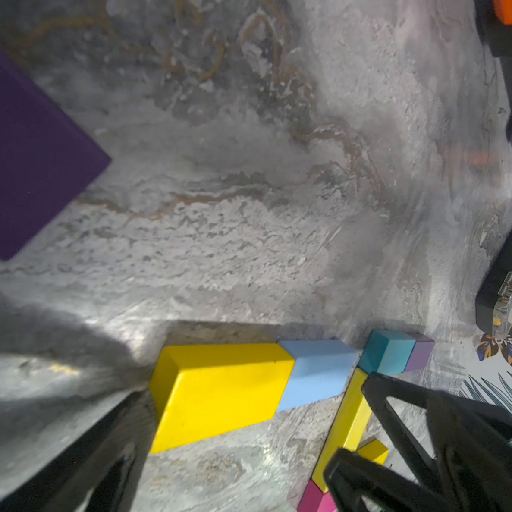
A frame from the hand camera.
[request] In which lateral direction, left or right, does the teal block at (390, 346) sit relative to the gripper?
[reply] right
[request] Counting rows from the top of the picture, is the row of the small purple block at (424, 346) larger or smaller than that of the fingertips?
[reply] smaller
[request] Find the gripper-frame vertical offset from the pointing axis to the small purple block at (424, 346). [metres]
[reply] down 0.118 m
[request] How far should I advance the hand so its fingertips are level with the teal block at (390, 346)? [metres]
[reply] 0.098 m
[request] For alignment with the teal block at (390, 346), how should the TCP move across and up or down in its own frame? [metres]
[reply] right 0.074 m, down 0.072 m
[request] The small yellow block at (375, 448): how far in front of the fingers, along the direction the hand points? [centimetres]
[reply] 11.2 cm
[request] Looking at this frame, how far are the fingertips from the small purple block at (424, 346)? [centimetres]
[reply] 22.7 cm
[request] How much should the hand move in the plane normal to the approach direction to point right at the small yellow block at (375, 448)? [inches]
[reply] right 3.4 in, down 8.5 in
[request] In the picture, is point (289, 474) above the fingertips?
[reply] no
